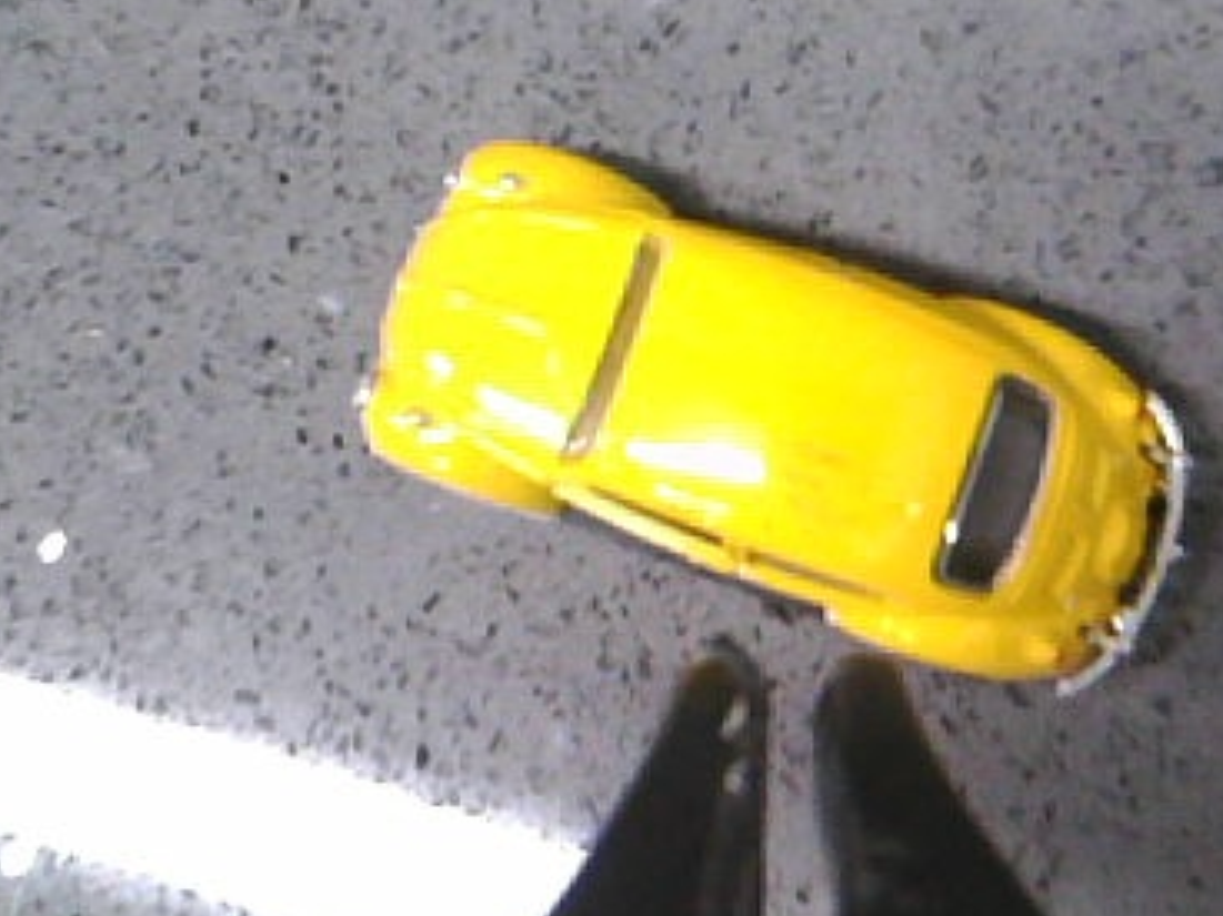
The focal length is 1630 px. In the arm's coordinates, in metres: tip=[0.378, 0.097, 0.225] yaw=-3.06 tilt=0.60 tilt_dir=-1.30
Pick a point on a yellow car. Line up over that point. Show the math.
Yellow car: at (911, 461)
Spot straight below the gripper: (881, 742)
Gap right in the image ≈ 0.008 m
Gap up in the image ≈ 0.033 m
Image right, in the arm's axes = (cos(yaw), sin(yaw)) = (cos(-3.06), sin(-3.06)) = (-0.997, -0.082)
Image up, in the arm's axes = (-sin(yaw), cos(yaw)) = (0.082, -0.997)
Move = gap right · image right + gap up · image up = 0.008 · (-0.997, -0.082) + 0.033 · (0.082, -0.997) = (-0.005, -0.034) m
New position = tip + move = (0.378, 0.097) + (-0.005, -0.034) = (0.373, 0.063) m
Length of the move = √((-0.005)² + (-0.034)²) = 0.034 m
Lined up before moving (within 0.02 m)? 0.034 ≥ 0.02, so no
